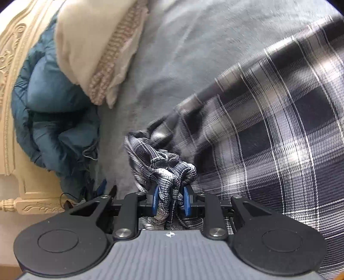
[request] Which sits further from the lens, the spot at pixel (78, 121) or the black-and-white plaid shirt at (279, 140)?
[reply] spot at pixel (78, 121)
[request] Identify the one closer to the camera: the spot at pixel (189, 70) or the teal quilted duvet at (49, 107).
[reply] spot at pixel (189, 70)
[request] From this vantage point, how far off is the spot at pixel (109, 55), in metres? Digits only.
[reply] 0.324
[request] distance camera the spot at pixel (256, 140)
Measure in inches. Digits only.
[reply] 5.1
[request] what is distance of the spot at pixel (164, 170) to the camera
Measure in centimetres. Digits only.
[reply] 13.6
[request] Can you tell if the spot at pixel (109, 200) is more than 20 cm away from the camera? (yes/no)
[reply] no
